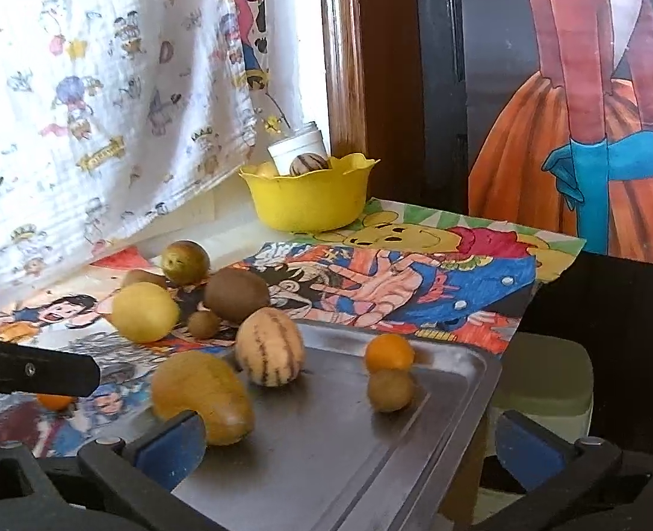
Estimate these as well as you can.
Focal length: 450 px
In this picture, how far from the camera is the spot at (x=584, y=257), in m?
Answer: 0.780 meters
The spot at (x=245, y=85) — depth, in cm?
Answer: 68.1 centimeters
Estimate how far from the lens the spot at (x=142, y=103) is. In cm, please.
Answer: 54.3 centimeters
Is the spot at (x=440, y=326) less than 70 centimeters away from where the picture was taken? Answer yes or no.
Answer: yes
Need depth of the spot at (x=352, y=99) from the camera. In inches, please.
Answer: 29.3 inches
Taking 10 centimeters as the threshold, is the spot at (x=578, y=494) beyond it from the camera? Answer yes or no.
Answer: no
